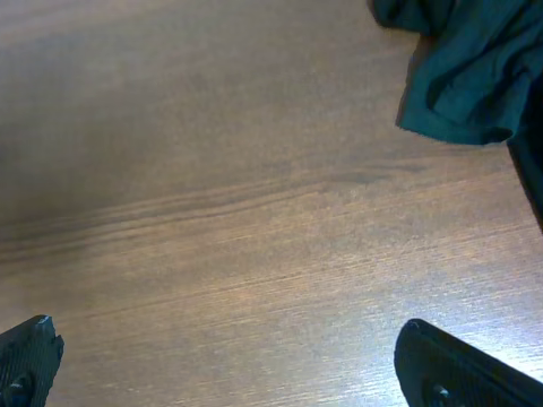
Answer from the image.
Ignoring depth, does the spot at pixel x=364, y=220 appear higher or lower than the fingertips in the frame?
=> higher
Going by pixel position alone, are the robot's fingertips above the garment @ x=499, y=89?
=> no
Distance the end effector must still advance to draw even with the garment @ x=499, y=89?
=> approx. 28.7 centimetres
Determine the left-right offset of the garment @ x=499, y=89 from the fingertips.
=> right: 25.6 centimetres
